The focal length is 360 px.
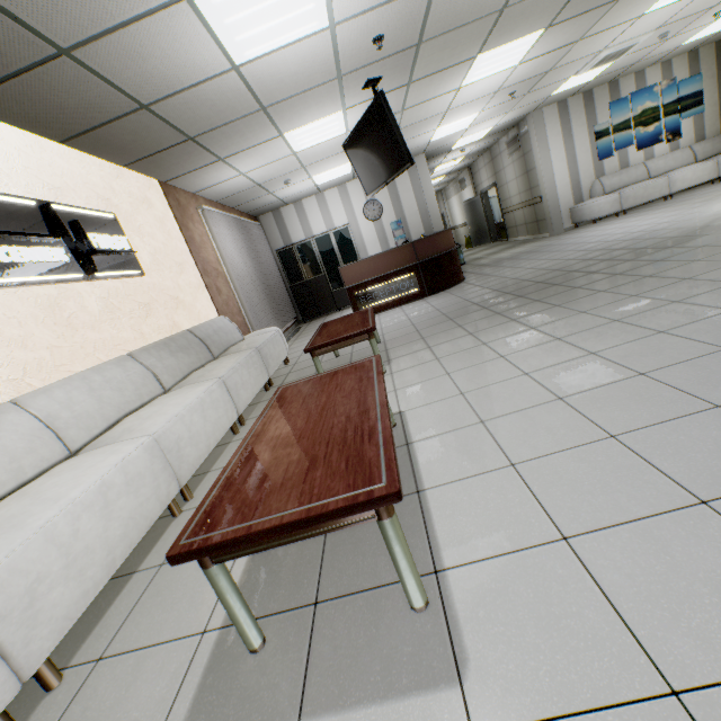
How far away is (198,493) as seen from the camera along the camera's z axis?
8.85 feet

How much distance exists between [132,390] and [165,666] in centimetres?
240

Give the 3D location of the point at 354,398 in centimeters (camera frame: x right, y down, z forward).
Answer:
(-3, 20, 194)

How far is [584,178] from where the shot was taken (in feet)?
32.9

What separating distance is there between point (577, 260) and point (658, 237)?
1.14 metres

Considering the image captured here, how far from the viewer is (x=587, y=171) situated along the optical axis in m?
9.99

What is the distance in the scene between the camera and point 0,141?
306 centimetres

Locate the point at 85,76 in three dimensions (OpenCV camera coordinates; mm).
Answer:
(-2240, -2313, 2932)

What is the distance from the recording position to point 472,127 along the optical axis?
9.03 meters

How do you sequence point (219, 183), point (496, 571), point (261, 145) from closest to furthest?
point (496, 571)
point (261, 145)
point (219, 183)

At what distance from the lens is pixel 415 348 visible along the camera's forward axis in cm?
438

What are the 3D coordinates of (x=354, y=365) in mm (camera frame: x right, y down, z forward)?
(-44, 36, 2545)

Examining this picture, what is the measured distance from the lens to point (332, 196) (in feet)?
33.7

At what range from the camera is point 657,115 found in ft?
31.4

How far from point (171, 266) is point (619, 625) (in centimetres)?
569

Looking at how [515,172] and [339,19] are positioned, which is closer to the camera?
[339,19]

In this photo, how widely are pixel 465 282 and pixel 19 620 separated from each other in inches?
312

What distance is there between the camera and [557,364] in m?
2.72

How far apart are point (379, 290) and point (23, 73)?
5.74 m

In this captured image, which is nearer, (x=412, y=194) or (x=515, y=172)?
(x=412, y=194)

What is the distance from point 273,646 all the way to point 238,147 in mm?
5949

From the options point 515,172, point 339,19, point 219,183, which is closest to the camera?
point 339,19

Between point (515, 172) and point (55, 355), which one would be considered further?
point (515, 172)
